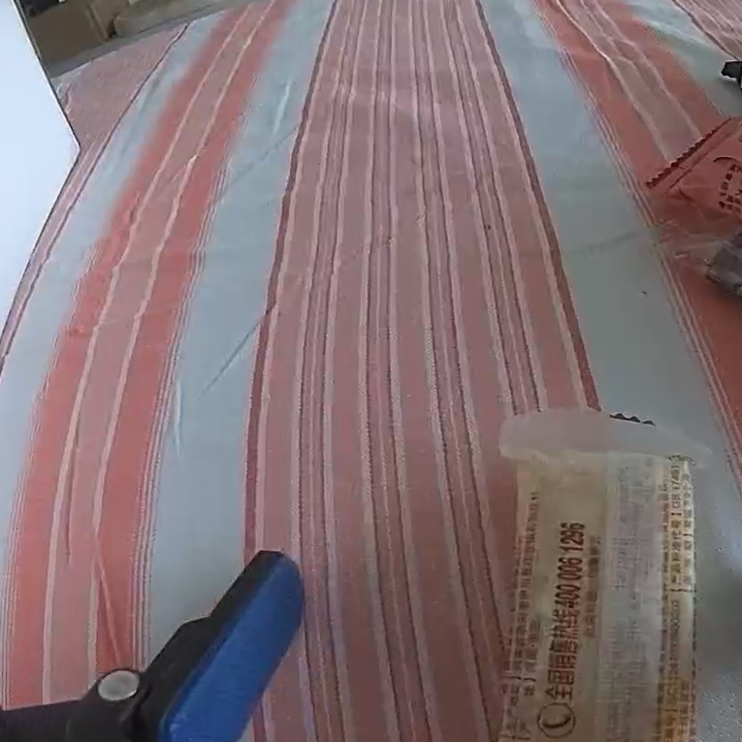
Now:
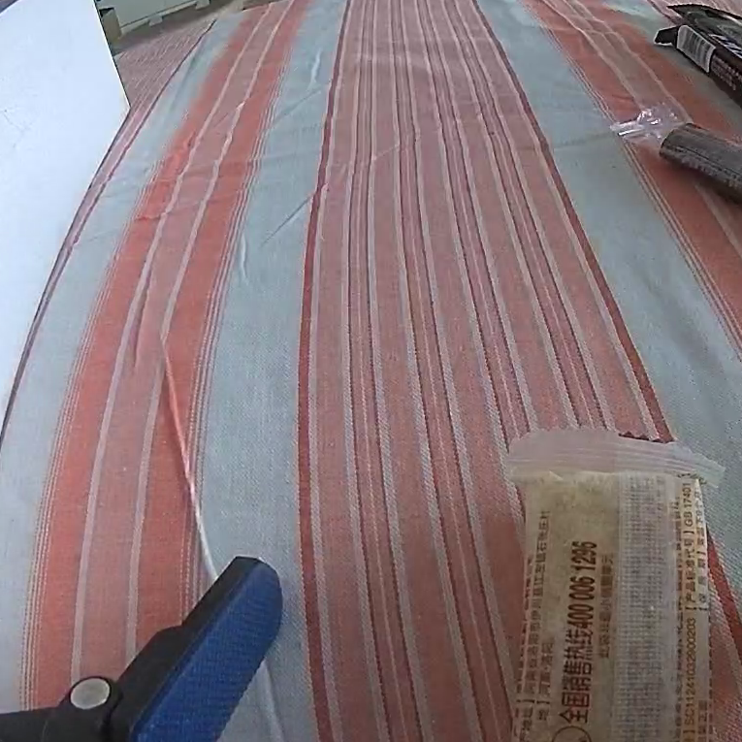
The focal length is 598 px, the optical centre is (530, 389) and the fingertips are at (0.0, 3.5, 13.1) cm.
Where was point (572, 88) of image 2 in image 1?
[593, 151]
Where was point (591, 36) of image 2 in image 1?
[618, 66]
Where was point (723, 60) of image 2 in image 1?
out of view
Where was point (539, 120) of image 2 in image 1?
[549, 205]
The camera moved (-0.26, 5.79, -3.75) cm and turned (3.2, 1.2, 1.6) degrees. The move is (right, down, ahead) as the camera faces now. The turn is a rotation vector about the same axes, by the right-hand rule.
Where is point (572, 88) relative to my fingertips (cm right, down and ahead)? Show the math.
In image 1: (593, 151)
Lens distortion: too large to triangulate
Estimated depth ≈ 22.9 cm
Right of the camera ≈ 1.8 cm
Down from the camera ≈ -12.7 cm
From the fingertips = (right, down, depth) − fingertips = (1.8, -12.7, 22.9) − (0.0, 3.5, 13.1) = (1.8, -16.2, 9.8) cm
Between the fingers? no
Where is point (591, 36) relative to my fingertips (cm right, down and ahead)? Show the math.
In image 1: (618, 66)
Lens distortion: too large to triangulate
Estimated depth ≈ 26.8 cm
Right of the camera ≈ 3.1 cm
Down from the camera ≈ -18.2 cm
From the fingertips = (right, down, depth) − fingertips = (3.1, -18.2, 26.8) − (0.0, 3.5, 13.1) = (3.1, -21.7, 13.7) cm
Between the fingers? no
